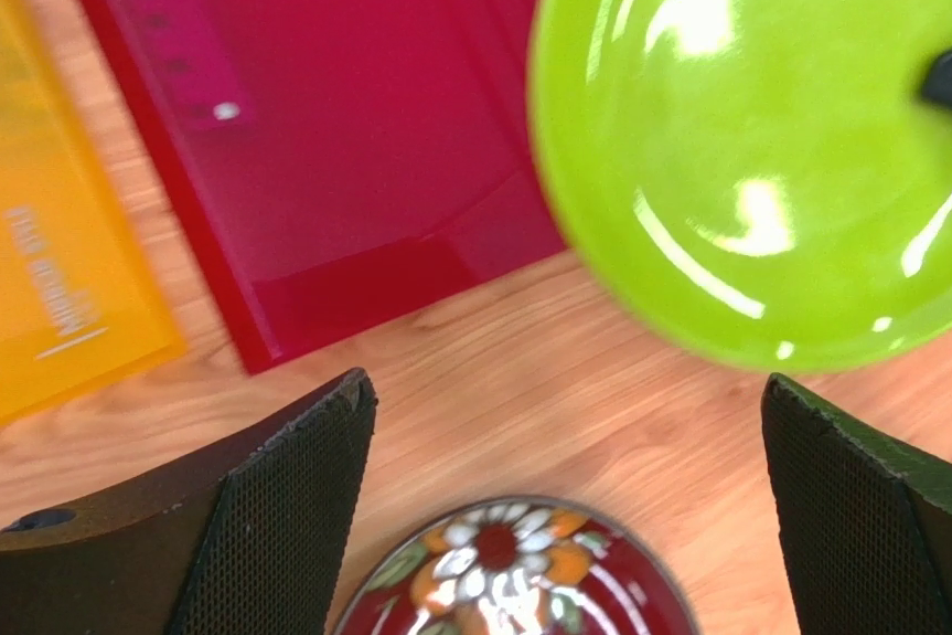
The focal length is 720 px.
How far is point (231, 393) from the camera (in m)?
0.283
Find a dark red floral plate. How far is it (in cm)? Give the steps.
Location: (521, 602)
Endpoints: (356, 594), (681, 594)
Size in pixels = 681 - 356 = 325 px
True size ≈ 13.5 cm
Depth = focal length × true size / size in pixels = 720 × 13.5 / 325 = 29.9 cm
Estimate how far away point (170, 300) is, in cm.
28.6
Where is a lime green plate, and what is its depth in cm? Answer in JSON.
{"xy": [801, 215], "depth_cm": 19.7}
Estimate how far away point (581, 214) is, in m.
0.180
